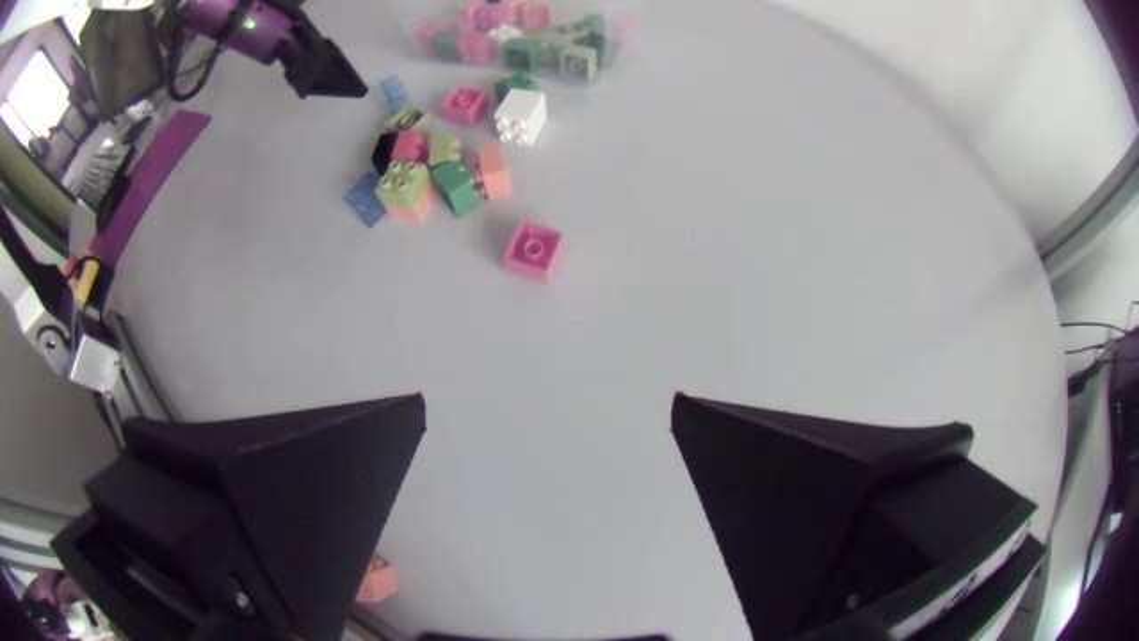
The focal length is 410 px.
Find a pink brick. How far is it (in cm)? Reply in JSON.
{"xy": [531, 251], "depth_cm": 27.7}
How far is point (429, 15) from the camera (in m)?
0.330
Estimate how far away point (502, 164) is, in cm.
28.9
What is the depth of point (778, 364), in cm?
24.8
